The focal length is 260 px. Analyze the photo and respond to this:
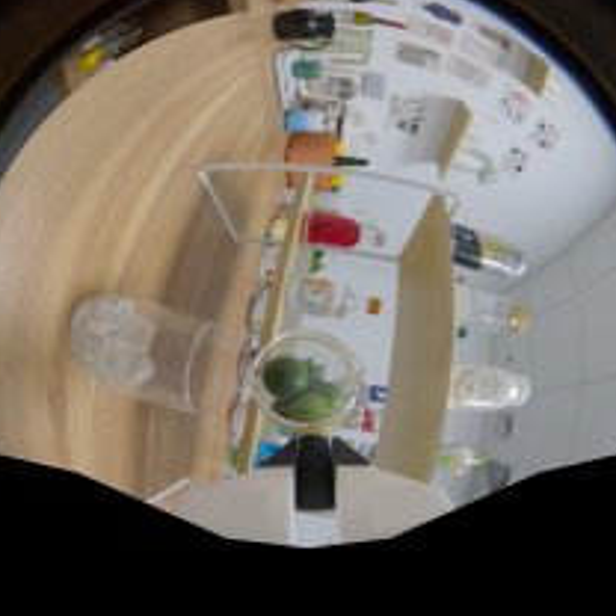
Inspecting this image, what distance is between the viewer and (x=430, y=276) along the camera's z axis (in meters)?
0.282

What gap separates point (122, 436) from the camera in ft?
0.688

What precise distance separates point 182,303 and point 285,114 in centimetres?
62.8

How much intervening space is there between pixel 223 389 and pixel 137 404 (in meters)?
0.308

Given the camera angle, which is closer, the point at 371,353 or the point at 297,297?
the point at 297,297

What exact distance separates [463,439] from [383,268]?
1707mm

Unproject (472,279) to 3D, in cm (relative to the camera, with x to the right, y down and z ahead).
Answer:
(140.6, -25.2, 188.9)

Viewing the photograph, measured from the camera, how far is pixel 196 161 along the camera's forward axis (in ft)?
0.941

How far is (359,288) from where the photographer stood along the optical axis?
2187mm

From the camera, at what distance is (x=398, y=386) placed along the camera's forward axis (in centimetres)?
33.7

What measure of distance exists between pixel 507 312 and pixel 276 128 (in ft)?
2.171

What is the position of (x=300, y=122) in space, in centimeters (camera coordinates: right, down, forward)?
(-2.1, -53.2, 60.0)

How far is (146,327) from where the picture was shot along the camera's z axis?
136 mm

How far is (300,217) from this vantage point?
0.895 feet

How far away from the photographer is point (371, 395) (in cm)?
192.0

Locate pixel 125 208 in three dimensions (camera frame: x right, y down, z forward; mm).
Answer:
(-176, -98, 189)

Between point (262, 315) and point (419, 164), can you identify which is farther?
point (419, 164)

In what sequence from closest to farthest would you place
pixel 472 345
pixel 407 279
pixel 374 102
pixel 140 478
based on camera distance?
pixel 140 478
pixel 407 279
pixel 374 102
pixel 472 345

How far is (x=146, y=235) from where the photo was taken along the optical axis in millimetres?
233

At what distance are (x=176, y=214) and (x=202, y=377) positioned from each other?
216 millimetres

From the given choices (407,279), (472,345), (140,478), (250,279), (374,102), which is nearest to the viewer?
(140,478)

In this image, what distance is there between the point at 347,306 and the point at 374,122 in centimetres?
98.4

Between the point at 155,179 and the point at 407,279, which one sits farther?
the point at 407,279
